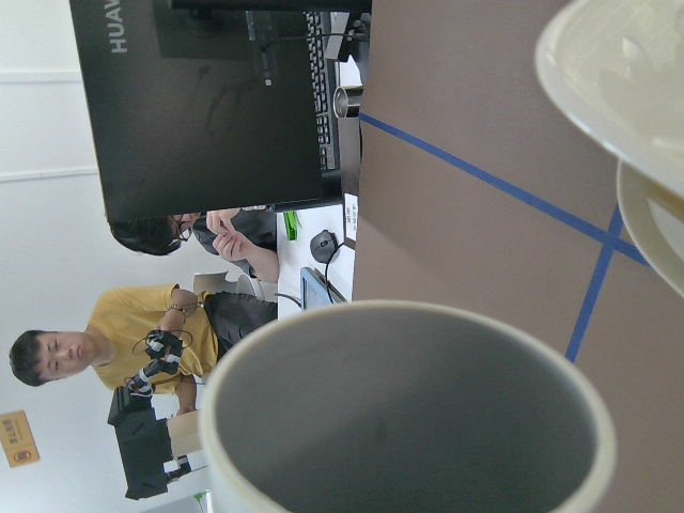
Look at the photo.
Please report the distance between the lens and pixel (646, 326).
36.4 centimeters
Can you tell how far pixel (419, 353) is from the camera?
14.2 centimeters
Is pixel (638, 286) nearer than 60 centimeters to the camera or not? Reply YES or NO.
YES
From this vantage point, how far off is pixel (358, 129)?
75.3 centimeters
Distance of pixel (417, 467) relative to pixel (358, 129)?
65.9 centimeters
pixel (417, 467) or pixel (436, 50) nearer to camera
pixel (417, 467)
What's the depth to pixel (449, 478)?
14.3 centimeters
